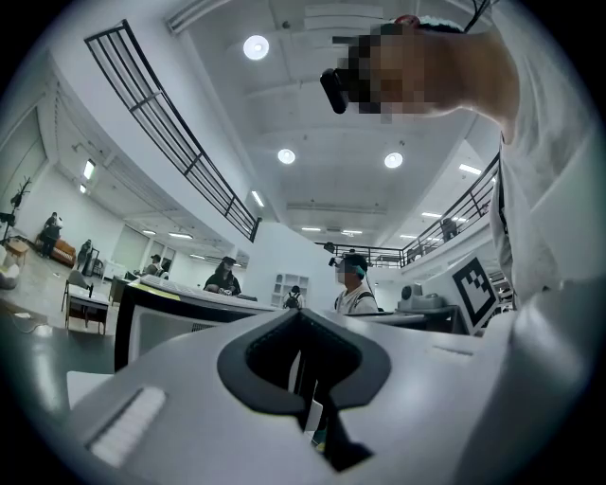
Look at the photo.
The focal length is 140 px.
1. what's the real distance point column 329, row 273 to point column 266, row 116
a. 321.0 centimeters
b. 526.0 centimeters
b. 526.0 centimeters
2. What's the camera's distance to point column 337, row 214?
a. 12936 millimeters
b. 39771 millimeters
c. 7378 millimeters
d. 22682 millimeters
c. 7378 millimeters
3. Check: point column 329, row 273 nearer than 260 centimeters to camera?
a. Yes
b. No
b. No
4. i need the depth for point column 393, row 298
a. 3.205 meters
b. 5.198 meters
b. 5.198 meters
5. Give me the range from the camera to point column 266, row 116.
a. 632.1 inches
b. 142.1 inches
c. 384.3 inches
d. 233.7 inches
b. 142.1 inches
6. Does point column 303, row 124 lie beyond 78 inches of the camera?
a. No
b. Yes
b. Yes
